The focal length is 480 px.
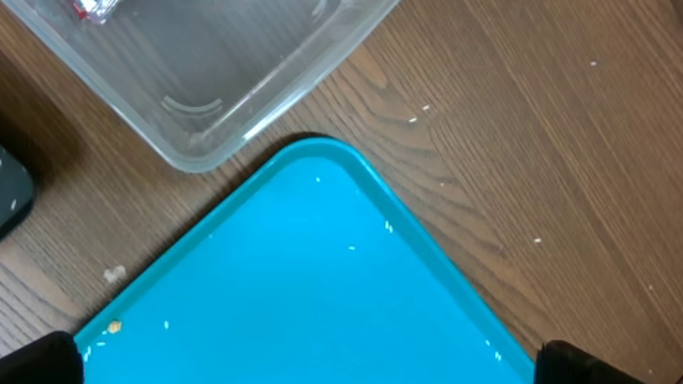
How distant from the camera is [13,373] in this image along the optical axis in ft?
0.234

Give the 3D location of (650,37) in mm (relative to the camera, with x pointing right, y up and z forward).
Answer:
(272, 137, 436)

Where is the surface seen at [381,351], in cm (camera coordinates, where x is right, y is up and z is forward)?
(3.3, -13.3, 40.0)

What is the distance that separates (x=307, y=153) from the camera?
0.351 meters

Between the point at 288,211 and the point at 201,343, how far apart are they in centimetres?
11.9

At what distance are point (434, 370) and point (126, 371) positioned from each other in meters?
0.252

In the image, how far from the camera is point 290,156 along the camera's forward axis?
0.346m

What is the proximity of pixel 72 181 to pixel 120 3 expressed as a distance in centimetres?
12.2

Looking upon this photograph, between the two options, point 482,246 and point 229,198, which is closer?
point 229,198

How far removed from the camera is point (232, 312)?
35.5 cm

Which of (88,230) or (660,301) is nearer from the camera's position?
(88,230)

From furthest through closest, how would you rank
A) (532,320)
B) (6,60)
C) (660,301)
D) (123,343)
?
1. (660,301)
2. (532,320)
3. (123,343)
4. (6,60)

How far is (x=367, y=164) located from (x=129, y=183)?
0.170m

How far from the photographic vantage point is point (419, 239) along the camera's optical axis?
38.7 centimetres

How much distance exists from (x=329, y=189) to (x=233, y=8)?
0.146m

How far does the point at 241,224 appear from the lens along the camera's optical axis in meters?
0.347

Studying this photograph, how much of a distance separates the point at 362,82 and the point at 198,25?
4.93 inches

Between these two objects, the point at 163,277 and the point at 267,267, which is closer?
the point at 163,277

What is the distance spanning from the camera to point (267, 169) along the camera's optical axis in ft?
1.102

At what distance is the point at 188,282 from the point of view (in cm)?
34.1

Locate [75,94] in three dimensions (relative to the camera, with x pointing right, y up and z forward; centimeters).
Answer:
(-17.6, 6.4, 30.2)

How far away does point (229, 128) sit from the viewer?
330 mm

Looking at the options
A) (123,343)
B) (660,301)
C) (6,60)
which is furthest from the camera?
(660,301)
